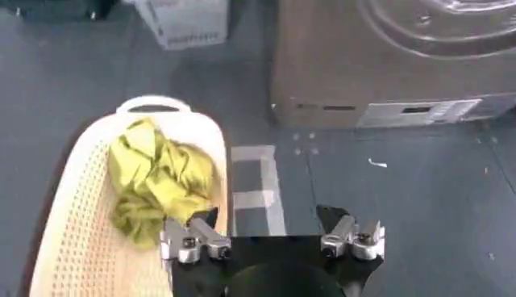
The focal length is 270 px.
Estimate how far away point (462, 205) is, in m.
0.634
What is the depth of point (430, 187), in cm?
65.4
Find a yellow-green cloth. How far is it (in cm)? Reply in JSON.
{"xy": [157, 181], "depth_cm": 53.6}
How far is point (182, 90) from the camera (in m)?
0.773
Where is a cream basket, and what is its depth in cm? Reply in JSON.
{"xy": [72, 233], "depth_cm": 44.3}
